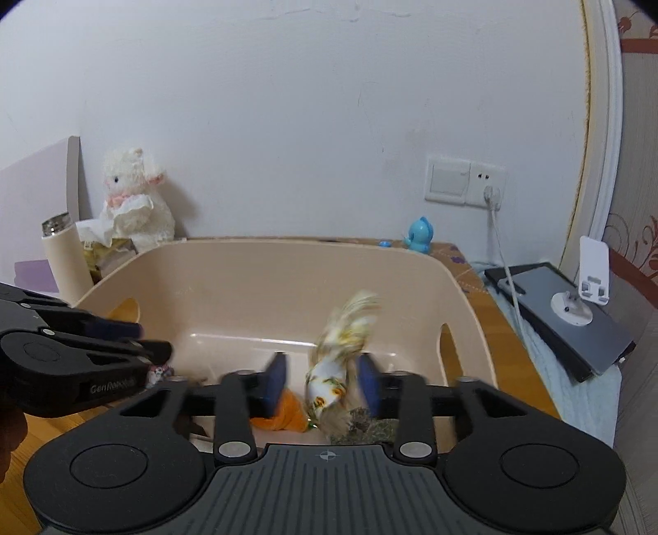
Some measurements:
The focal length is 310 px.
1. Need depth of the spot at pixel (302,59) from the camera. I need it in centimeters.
About 43.2 centimeters.
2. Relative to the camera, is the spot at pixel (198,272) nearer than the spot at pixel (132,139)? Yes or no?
Yes
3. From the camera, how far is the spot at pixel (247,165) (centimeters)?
Roughly 54.1 centimeters.
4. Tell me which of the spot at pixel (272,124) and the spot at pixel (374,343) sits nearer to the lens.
That's the spot at pixel (374,343).
